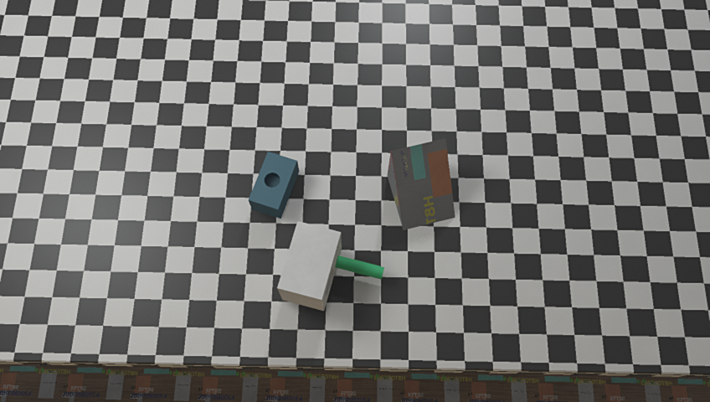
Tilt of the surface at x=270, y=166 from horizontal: 0°
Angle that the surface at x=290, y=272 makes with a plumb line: 90°
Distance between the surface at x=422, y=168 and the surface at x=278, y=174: 17 cm
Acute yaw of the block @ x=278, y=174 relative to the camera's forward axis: 16°
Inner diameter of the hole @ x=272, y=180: 2 cm
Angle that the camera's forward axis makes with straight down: 20°
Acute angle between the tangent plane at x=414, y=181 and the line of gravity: 45°
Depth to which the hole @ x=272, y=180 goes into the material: 1 cm
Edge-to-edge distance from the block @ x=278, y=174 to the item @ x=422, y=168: 11 cm
